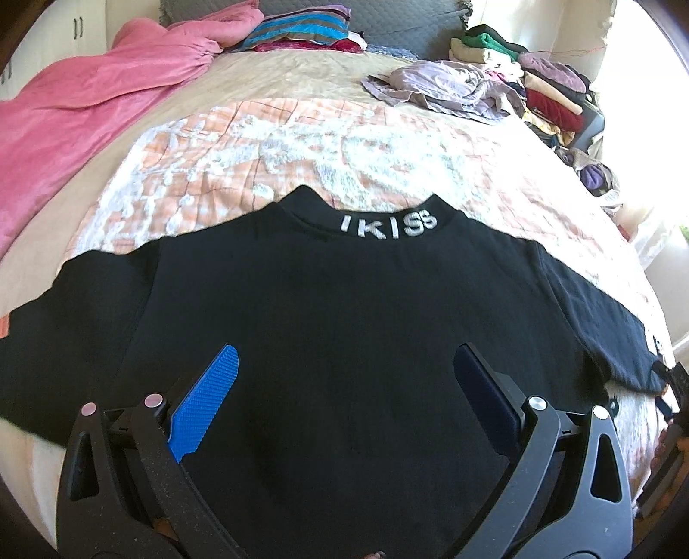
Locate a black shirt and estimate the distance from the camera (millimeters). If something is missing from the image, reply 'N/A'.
(344, 326), 160 mm
